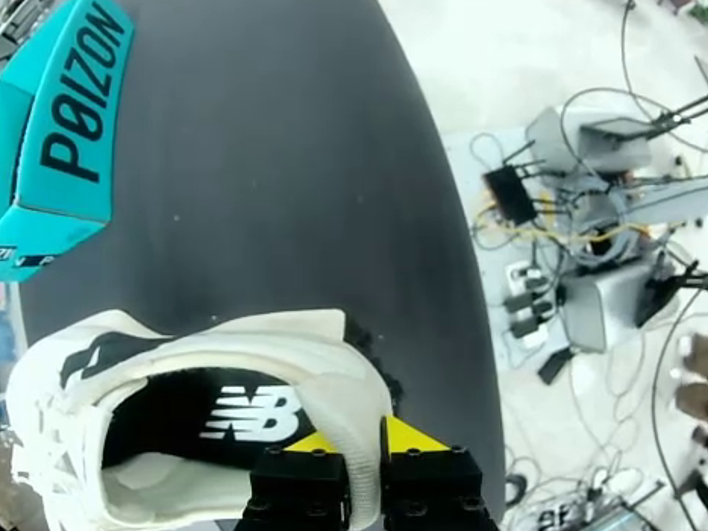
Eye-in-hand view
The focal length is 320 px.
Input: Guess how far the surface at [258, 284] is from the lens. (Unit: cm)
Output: Approx. 31.0 centimeters
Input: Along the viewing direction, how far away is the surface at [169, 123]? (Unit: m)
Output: Approx. 0.327 meters
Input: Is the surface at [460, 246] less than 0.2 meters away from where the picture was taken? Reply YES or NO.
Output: NO
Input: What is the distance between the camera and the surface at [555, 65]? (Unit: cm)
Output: Approx. 109.8 centimeters
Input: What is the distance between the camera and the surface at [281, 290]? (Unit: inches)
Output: Approx. 12.1 inches
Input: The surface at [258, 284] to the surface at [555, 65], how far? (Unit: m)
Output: Approx. 1.656 meters
